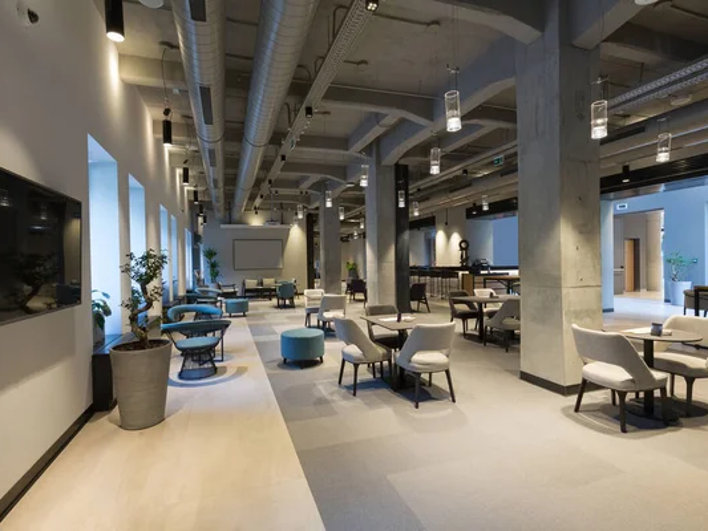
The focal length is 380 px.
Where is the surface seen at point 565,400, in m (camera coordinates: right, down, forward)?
(2.18, 1.40, 4.04)

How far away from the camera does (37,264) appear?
8.44 feet

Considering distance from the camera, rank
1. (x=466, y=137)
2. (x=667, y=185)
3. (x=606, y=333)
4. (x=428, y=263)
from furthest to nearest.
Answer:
1. (x=428, y=263)
2. (x=667, y=185)
3. (x=466, y=137)
4. (x=606, y=333)

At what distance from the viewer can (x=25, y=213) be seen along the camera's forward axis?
2439 mm

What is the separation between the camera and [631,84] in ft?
20.7

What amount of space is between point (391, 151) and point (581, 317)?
18.5 ft

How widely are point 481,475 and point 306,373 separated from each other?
2841 mm

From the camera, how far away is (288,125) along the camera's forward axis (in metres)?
7.30

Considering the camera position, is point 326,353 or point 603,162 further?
point 603,162

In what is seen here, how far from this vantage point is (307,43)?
4841 mm

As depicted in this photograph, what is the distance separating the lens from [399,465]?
2.76 meters

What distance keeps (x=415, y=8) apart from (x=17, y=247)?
4076 millimetres

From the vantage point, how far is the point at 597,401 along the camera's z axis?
4009 mm

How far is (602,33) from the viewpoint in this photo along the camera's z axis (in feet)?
13.1

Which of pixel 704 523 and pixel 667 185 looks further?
pixel 667 185

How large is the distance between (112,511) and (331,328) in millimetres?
5722

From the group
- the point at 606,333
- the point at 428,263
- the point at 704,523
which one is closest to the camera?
the point at 704,523

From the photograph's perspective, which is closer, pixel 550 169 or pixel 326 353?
pixel 550 169

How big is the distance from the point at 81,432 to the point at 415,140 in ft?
23.0

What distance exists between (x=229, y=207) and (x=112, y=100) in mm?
11977

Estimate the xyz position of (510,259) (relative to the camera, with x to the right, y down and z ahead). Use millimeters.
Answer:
(7420, -286, 18401)

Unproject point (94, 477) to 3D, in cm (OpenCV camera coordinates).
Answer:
(-182, 149, 259)

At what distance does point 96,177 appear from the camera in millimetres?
4586
